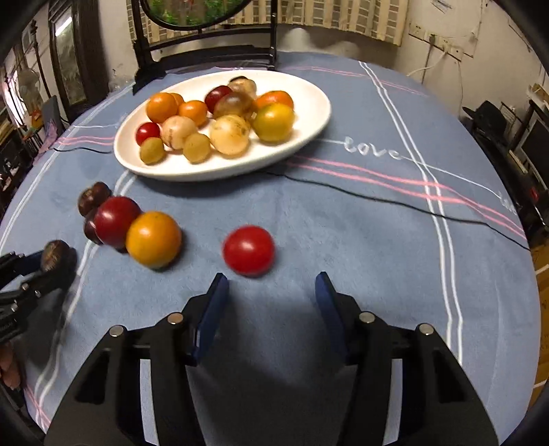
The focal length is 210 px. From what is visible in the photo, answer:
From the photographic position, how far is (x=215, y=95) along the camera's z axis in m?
0.205

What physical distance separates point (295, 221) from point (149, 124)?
19.1cm

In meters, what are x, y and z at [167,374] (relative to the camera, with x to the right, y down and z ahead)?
(-0.031, 0.045, 0.045)

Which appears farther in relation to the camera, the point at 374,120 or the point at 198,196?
the point at 374,120

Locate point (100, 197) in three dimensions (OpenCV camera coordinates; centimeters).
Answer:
(-16.9, -2.7, 15.6)

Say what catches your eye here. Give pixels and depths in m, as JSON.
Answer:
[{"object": "small red tomato", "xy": [249, 250], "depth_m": 0.116}, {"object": "orange tomato", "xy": [153, 238], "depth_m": 0.113}]

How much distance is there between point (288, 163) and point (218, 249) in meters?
0.101

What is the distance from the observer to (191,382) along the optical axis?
0.090 m

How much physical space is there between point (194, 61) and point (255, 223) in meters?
0.483

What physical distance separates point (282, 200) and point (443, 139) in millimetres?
282

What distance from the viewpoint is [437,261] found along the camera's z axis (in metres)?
0.128

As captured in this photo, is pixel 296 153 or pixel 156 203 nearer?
pixel 156 203

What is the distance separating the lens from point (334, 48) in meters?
0.726

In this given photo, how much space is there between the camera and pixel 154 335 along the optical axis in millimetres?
61

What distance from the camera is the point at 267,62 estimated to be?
16.74 inches

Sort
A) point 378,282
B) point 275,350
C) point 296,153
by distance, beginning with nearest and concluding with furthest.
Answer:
point 275,350 → point 378,282 → point 296,153

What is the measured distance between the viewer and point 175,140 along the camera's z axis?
17.7 centimetres

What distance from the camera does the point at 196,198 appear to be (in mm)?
167
